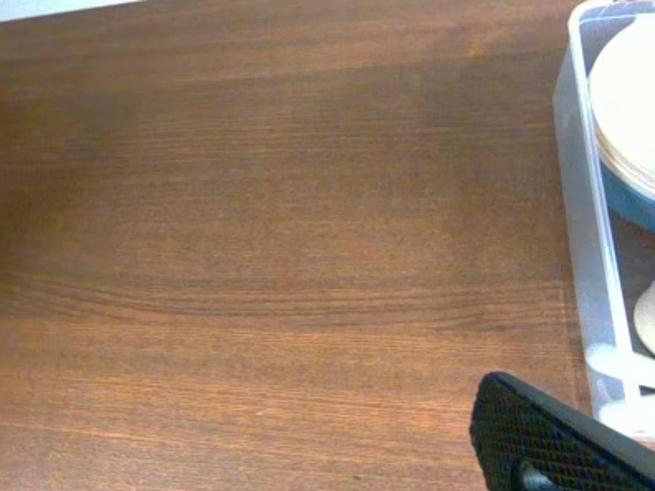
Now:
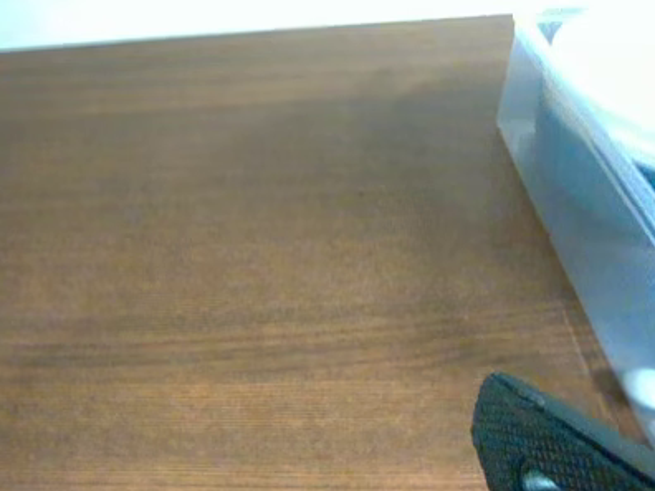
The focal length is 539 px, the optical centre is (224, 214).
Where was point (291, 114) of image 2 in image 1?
[366, 84]
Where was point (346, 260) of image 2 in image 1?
[398, 237]
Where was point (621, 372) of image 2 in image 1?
[587, 342]
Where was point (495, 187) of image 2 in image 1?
[535, 169]
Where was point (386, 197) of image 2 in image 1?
[438, 177]
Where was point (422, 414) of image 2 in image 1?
[437, 362]
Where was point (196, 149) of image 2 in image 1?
[283, 124]
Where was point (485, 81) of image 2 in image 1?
[556, 41]
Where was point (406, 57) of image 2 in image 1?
[482, 7]
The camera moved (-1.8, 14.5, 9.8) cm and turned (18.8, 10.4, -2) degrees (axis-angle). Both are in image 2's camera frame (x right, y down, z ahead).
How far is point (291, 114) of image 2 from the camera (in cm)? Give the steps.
In image 1: (366, 84)
Lens distortion: small
Corrected for the turn = (366, 84) rotated by (-18.8, -10.4, 2) degrees = (263, 268)
Parallax in y = 268 - 114 = 154 px
Pixels from centre = 268 - 214 = 54 px
Depth = (focal length × move down - pixels from centre × move ahead) / parallax = (539 × 14.5 - 54 × 9.8) / 154 = (7815.5 - 529.2) / 154 = 7286.3 / 154 = 47.3 cm
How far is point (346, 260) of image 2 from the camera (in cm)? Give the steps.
In image 1: (398, 237)
Lens distortion: small
Corrected for the turn = (398, 237) rotated by (-18.8, -10.4, 2) degrees = (298, 424)
Parallax in y = 424 - 260 = 164 px
Pixels from centre = 424 - 214 = 210 px
Depth = (focal length × move down - pixels from centre × move ahead) / parallax = (539 × 14.5 - 210 × 9.8) / 164 = (7815.5 - 2058) / 164 = 5757.5 / 164 = 35.1 cm
